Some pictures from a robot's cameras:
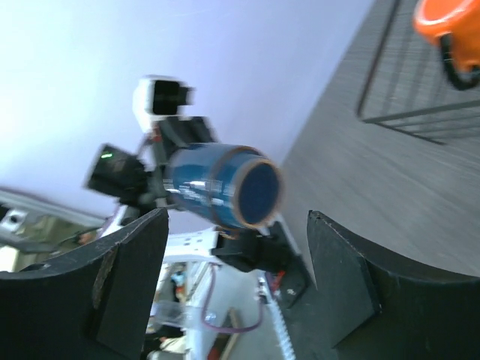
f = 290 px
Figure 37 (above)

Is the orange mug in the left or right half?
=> right
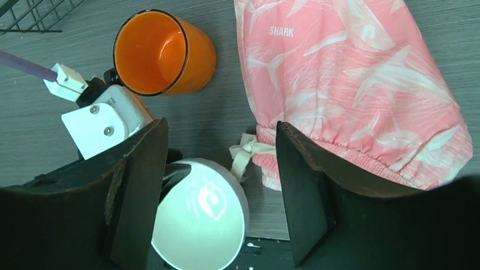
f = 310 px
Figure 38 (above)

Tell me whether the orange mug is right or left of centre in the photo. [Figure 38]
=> left
